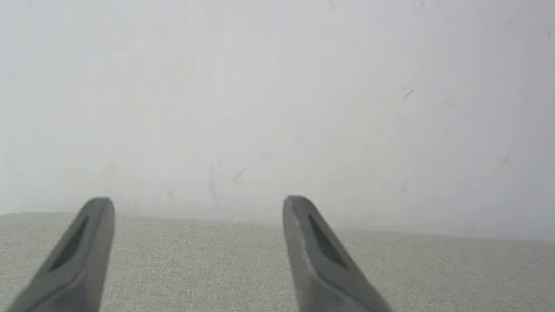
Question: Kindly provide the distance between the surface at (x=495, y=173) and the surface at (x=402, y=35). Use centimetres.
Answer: 24.5 cm.

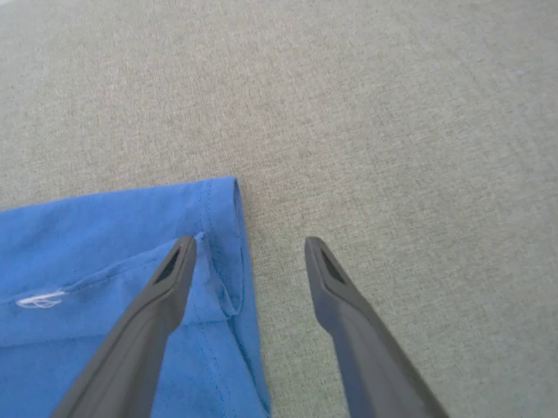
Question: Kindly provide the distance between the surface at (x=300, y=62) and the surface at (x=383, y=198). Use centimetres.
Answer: 10.3 cm.

